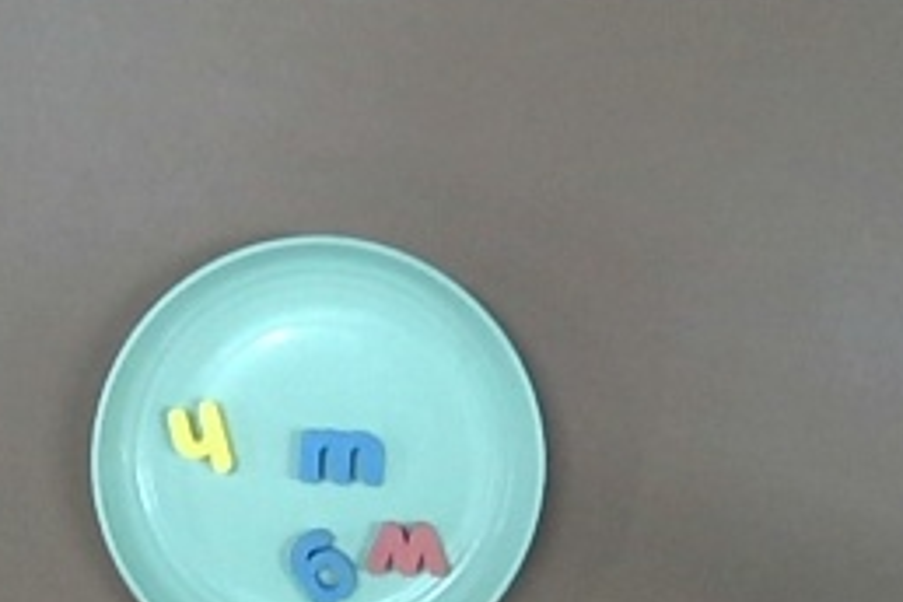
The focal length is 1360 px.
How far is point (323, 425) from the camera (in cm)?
61.9
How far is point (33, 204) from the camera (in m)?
0.622
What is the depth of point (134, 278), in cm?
62.2
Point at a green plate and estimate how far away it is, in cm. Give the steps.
Pixel: (236, 600)
Endpoints: (92, 462), (544, 462)
Span in the image = 544 - 92 = 452 px
Physical span ~ 20.0 cm
Distance = focal length * physical span / span in the image = 1360 * 20.0 / 452 = 60.2 cm
